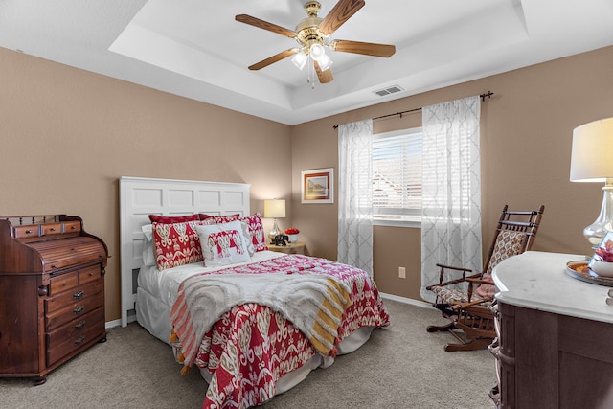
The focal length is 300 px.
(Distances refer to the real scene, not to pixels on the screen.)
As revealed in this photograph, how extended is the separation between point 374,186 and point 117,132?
121 inches

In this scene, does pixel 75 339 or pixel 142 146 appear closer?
pixel 75 339

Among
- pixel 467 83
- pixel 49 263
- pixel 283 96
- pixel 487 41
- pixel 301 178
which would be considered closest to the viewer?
pixel 49 263

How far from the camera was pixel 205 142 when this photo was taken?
3.90 m

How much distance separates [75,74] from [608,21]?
14.7 feet

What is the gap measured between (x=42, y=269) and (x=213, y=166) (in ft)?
7.16

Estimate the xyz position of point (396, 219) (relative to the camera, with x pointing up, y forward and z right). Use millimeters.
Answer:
(-197, 3865, 1153)

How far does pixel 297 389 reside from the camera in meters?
2.02

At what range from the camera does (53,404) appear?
1.88 metres

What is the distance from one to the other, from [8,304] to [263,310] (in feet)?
6.07

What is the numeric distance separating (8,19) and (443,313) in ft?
13.6

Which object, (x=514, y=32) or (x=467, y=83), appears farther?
(x=467, y=83)

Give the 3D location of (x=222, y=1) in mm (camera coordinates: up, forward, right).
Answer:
(1625, 2402, -671)

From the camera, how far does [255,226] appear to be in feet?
12.1

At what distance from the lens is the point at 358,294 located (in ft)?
8.57

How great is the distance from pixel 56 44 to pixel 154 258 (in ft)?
6.53

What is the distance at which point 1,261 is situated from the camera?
212 cm

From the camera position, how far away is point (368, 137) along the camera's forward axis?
4.04m

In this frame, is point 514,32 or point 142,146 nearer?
point 514,32

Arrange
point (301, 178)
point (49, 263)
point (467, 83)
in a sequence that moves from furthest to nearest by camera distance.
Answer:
1. point (301, 178)
2. point (467, 83)
3. point (49, 263)

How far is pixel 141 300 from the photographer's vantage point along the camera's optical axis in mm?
3020

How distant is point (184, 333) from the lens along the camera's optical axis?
2.09 m

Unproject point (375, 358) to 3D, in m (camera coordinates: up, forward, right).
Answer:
(-1.23, 2.39, 0.55)
